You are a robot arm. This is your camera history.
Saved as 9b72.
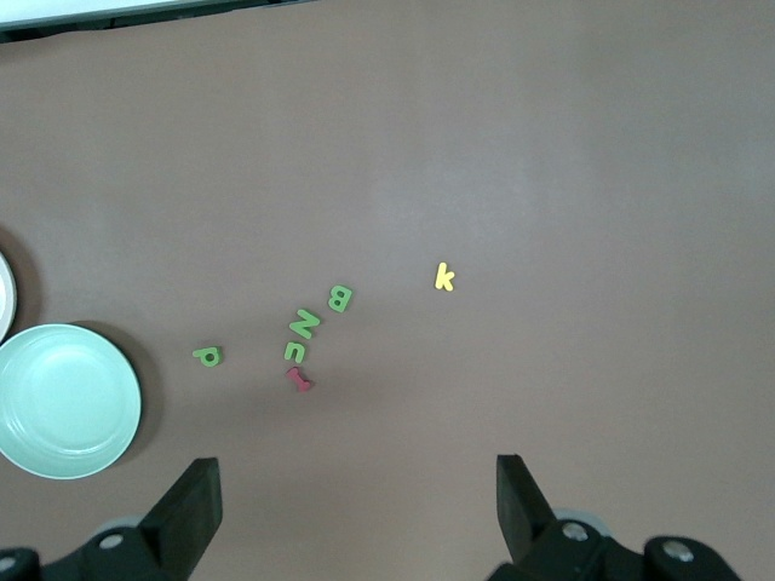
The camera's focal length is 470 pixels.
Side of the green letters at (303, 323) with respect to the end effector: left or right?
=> In this image, the green letters at (303, 323) sits on the gripper's left.
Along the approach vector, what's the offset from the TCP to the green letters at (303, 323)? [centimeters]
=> The green letters at (303, 323) lies ahead of the gripper tips, along the gripper axis, by 43.7 cm.
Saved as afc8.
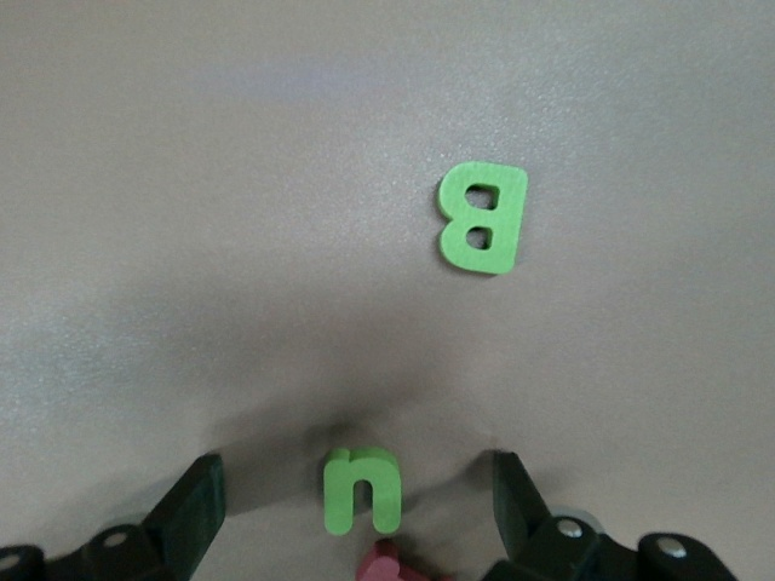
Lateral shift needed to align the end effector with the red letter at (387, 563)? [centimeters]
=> Seen from the wrist camera, the red letter at (387, 563) is offset from the fingertips by 1.0 cm to the right.
